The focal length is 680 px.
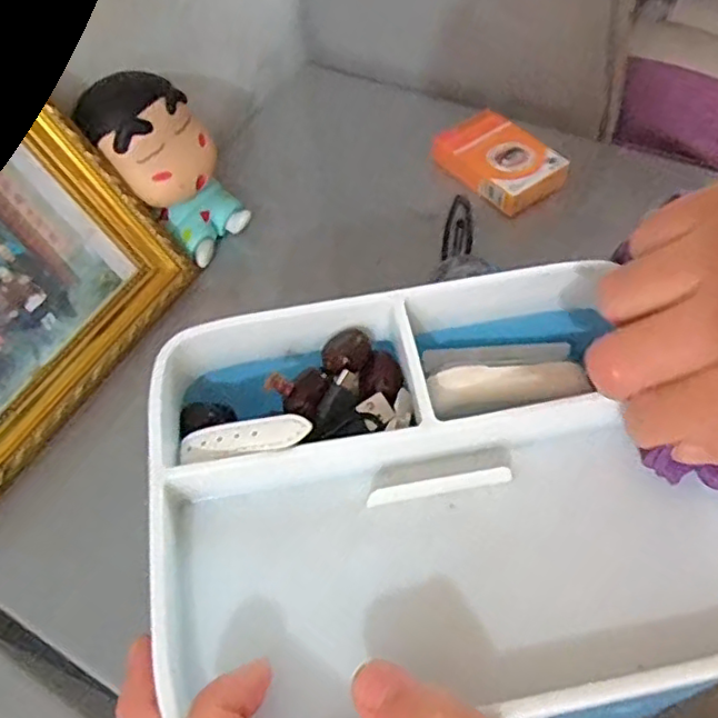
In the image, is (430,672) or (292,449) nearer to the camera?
(430,672)

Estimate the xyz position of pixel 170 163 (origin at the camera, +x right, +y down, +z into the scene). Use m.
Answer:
(-0.118, -0.122, 0.423)

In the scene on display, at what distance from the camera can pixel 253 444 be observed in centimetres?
24.3

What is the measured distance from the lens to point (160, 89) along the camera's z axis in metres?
0.42

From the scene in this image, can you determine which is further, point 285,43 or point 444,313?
point 285,43

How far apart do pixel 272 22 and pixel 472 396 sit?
427 millimetres

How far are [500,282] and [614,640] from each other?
0.454 feet

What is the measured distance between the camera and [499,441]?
0.840ft

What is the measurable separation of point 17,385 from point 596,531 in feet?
1.04

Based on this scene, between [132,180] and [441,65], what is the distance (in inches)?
10.74

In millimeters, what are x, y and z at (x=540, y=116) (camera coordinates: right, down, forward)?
(144, -193, 537)

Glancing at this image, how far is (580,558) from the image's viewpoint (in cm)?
23.6

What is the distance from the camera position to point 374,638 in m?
0.22

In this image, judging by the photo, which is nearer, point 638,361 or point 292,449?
point 638,361

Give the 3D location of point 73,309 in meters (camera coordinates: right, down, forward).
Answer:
(-0.172, -0.030, 0.407)

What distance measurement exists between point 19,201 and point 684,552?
375mm

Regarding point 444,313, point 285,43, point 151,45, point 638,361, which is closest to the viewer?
point 638,361

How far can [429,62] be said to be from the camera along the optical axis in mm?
548

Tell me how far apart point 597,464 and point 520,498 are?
3.1cm

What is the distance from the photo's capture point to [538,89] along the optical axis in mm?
520

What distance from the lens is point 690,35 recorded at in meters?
0.54

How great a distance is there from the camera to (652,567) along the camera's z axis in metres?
0.23

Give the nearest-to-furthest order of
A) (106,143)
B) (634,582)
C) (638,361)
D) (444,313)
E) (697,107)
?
(638,361), (634,582), (444,313), (106,143), (697,107)
